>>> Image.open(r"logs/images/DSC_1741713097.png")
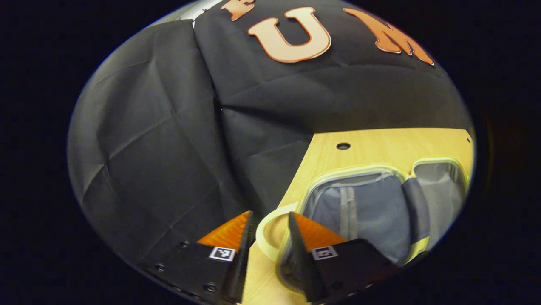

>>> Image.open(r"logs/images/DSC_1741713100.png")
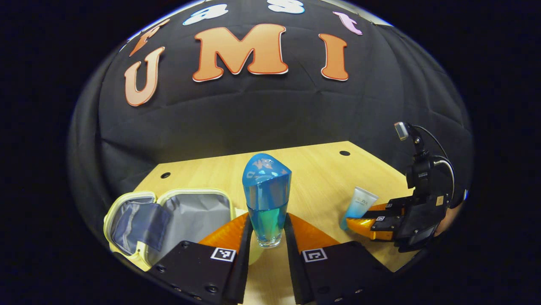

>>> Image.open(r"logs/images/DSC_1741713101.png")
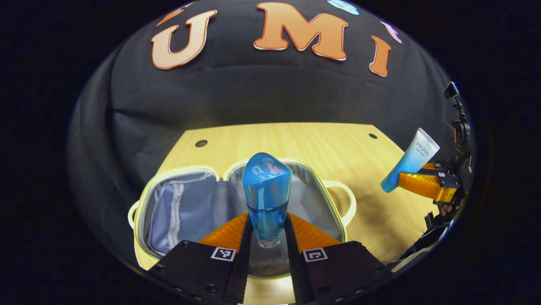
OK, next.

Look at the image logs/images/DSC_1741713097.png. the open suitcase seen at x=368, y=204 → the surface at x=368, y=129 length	17.5 inches
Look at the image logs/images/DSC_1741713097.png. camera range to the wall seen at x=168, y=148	17.0 inches
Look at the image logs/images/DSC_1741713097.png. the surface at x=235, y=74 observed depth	20.4 inches
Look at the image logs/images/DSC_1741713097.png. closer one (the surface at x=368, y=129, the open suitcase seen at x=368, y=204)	the open suitcase seen at x=368, y=204
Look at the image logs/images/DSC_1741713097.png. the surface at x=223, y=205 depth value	25.7 inches
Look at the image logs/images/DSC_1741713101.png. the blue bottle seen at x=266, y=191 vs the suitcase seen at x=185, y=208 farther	the suitcase
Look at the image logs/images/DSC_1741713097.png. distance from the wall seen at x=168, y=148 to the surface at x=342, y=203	23.8 inches
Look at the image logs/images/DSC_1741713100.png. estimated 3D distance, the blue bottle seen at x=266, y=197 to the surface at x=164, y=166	30.5 inches
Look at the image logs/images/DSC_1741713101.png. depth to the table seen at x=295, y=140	22.6 inches
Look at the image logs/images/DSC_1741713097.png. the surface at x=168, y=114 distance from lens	16.6 inches
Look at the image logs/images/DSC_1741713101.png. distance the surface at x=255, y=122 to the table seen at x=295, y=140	8.6 inches
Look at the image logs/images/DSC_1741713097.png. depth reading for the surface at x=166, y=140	16.8 inches
